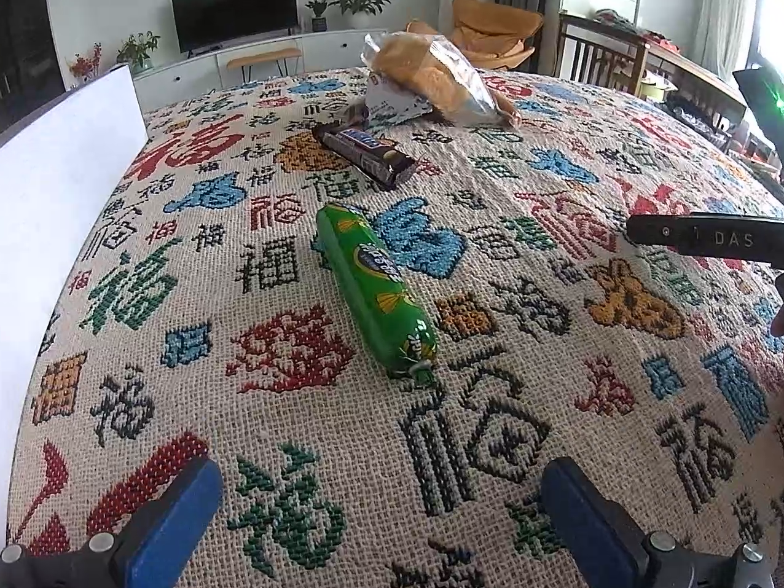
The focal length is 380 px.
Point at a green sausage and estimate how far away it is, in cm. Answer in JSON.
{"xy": [396, 329], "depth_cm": 12.7}
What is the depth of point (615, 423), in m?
0.12
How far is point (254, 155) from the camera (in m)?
0.26
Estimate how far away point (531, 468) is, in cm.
11.2
